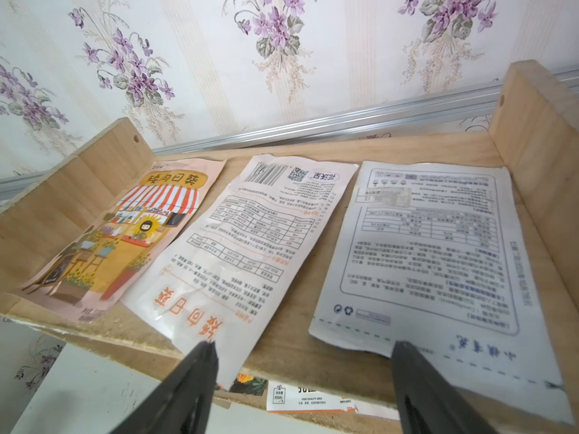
Which one's further back, the surface at x=390, y=69 or the surface at x=29, y=116?
a. the surface at x=390, y=69
b. the surface at x=29, y=116
Answer: b
Pick the farther one: the surface at x=216, y=268 or the surface at x=43, y=379.
a. the surface at x=216, y=268
b. the surface at x=43, y=379
Answer: b
Estimate the real-world distance between the surface at x=501, y=116 and the surface at x=29, y=116.
a. 30.8 centimeters
b. 148.3 centimeters
c. 14.0 centimeters
d. 67.6 centimeters
Answer: d
What's the camera depth reading for the surface at x=429, y=417?
a. 7.1 centimeters
b. 3.2 centimeters
c. 1.5 centimeters
d. 15.4 centimeters
Answer: a
In this picture, how far from the camera is the surface at x=270, y=193?
a. 21.6 centimeters
b. 40.6 centimeters
Answer: a
